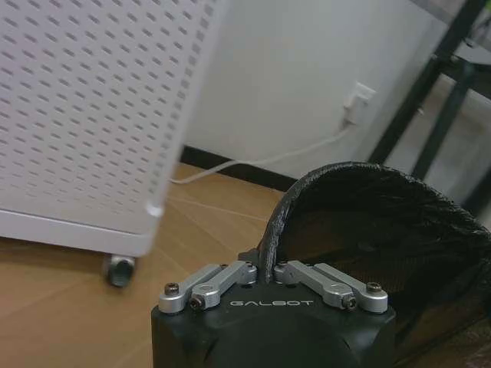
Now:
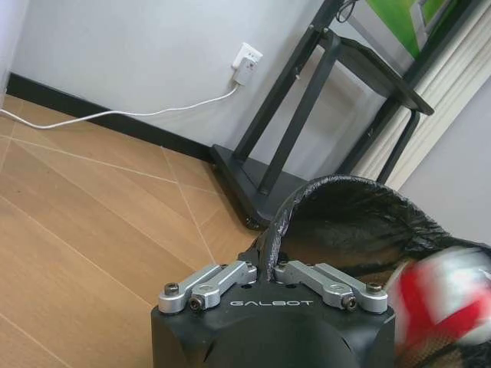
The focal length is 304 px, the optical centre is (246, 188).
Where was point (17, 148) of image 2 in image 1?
[166, 204]
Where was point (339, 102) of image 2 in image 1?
[465, 129]
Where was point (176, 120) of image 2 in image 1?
[289, 164]
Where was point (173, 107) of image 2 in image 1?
[286, 152]
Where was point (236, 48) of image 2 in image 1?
[349, 89]
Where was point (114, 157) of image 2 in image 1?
[239, 205]
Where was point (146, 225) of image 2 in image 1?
hidden
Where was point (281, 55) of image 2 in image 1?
[397, 89]
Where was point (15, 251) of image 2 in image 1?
hidden
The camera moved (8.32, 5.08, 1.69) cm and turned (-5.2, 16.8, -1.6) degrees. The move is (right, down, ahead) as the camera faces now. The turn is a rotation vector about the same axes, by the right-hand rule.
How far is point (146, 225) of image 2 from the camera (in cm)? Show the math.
In image 1: hidden, so can't triangulate
Depth by eye ≈ 65.0 cm
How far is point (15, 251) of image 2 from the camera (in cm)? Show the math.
In image 1: hidden, so can't triangulate
Depth by eye ≈ 43.5 cm
